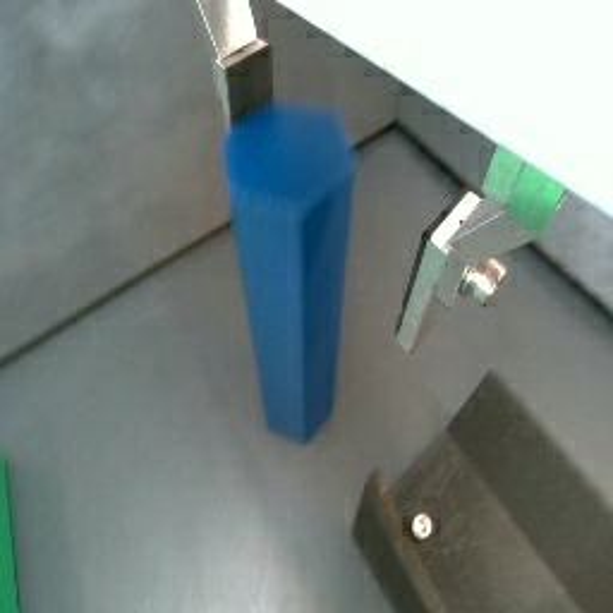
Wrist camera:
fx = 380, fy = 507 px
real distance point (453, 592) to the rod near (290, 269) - 15.9 cm
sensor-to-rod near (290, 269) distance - 13.7 cm
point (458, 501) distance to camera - 21.5 cm
